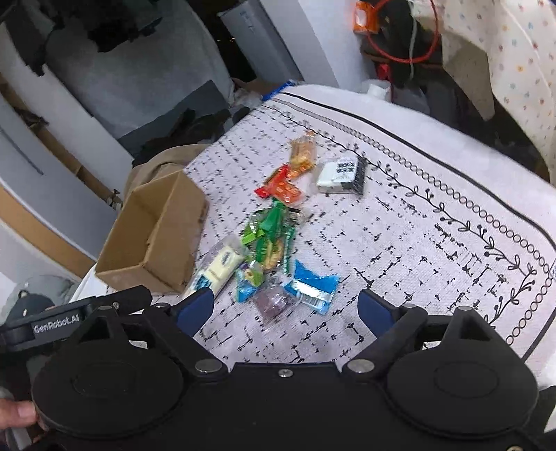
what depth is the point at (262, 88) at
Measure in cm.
Approximately 165.1 centimeters.

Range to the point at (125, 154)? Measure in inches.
Approximately 64.0 inches.

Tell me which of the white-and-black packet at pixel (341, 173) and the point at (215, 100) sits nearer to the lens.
The white-and-black packet at pixel (341, 173).

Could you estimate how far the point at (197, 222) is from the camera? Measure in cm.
Approximately 43.4 centimeters.

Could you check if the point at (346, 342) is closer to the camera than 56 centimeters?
Yes.

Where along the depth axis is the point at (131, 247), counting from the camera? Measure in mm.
Approximately 443 millimeters.

